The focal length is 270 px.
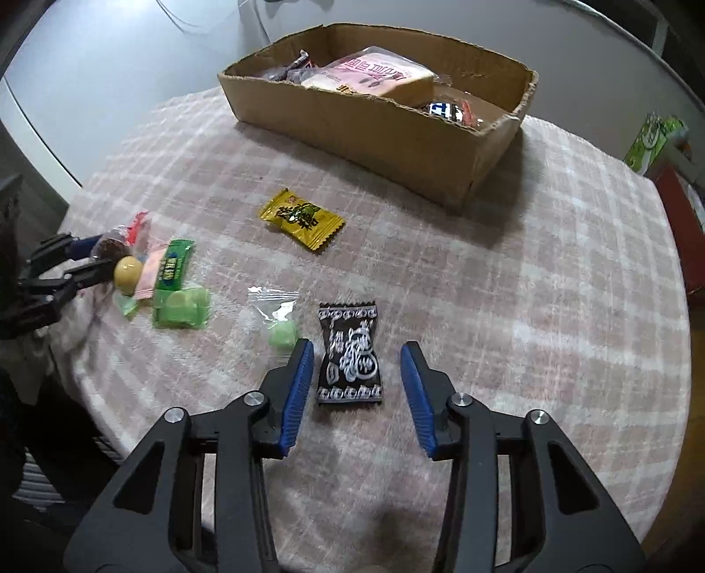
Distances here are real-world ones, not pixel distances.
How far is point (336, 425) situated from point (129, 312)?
0.167 metres

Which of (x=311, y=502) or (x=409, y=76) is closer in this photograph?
(x=311, y=502)

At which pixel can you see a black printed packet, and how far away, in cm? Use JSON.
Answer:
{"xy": [350, 351], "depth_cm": 12.4}

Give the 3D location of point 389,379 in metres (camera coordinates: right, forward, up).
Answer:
(0.017, 0.121, -0.047)

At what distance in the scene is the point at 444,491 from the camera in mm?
93

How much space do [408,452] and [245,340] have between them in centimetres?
10.0

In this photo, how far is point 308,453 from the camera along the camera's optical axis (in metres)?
0.108

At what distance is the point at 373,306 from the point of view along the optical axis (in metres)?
0.137

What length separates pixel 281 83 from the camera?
0.471 feet

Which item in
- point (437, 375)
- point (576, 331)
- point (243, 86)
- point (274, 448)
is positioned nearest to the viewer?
point (274, 448)

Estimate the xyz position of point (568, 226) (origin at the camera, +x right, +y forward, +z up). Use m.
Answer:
(0.153, 0.147, 0.037)

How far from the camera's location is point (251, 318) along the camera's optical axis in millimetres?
141

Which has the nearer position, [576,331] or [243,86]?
[576,331]

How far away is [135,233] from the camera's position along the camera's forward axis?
0.598ft

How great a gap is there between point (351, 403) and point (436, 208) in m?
0.124

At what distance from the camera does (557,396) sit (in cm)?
10.3

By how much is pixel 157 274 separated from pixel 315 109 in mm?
155

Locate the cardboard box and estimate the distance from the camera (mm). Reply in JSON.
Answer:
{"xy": [360, 123], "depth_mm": 141}

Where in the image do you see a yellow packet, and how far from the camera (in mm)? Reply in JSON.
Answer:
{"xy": [302, 218], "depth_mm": 159}

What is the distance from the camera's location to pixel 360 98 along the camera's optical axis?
12.1 centimetres
